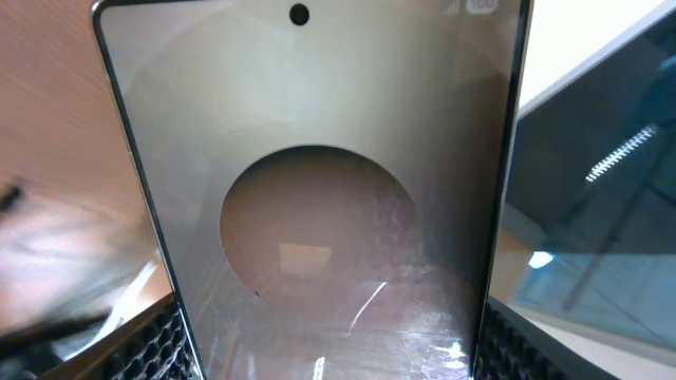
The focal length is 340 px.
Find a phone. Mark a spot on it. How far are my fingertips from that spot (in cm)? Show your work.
Where the fingertips would meet: at (337, 312), depth ≈ 9.5 cm
Phone: at (318, 111), depth ≈ 7.3 cm
Forward = object depth - fingertip depth = 7.3 - 9.5 = -2.2 cm
Right of the fingertips ≈ -0.4 cm
Down from the fingertips ≈ -5.1 cm
Distance = sqrt(forward^2 + right^2 + down^2) = sqrt((-2.2)^2 + (-0.4)^2 + (-5.1)^2) = 5.6 cm
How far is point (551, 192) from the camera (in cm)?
80.9
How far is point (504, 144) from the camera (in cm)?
7.5
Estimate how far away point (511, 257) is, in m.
1.100
